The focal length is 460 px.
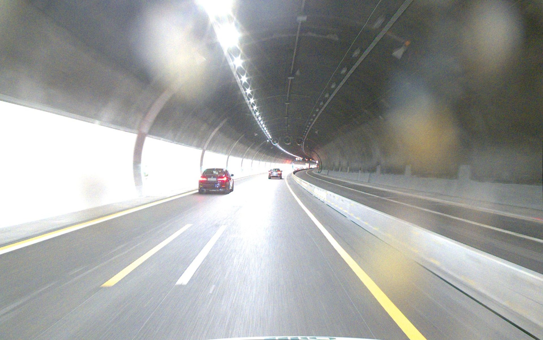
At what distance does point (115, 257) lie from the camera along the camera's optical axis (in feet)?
26.0

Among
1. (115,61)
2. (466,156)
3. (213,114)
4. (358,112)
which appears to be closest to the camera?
(115,61)

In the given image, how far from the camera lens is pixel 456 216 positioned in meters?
15.0

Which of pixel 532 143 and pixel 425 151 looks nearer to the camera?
pixel 532 143

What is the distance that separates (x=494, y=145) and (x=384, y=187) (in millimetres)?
15298

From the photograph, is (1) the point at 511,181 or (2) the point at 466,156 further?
(2) the point at 466,156

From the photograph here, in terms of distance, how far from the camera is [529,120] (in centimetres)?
1731

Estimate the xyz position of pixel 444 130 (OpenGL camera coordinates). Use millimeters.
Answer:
(9427, 1942, -25592)

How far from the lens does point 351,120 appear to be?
45.4 m

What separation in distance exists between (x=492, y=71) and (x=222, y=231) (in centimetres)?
1269

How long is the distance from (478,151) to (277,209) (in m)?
11.2

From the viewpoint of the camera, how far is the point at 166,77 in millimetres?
21249

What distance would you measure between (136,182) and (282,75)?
15270 millimetres

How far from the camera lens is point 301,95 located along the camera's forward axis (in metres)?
44.1

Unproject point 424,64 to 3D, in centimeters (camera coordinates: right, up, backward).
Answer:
(710, 466, -2174)

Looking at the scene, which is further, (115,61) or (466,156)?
(466,156)

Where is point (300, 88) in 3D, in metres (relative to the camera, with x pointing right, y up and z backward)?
(2.11, 6.53, -39.84)

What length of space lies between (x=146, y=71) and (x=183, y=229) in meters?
9.47

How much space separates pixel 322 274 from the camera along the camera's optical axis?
6724 mm

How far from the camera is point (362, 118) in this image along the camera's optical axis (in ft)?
133

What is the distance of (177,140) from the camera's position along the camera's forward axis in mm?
31338

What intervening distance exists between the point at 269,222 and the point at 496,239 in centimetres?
581

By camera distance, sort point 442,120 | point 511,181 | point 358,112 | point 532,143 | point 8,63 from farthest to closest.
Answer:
point 358,112, point 442,120, point 511,181, point 532,143, point 8,63
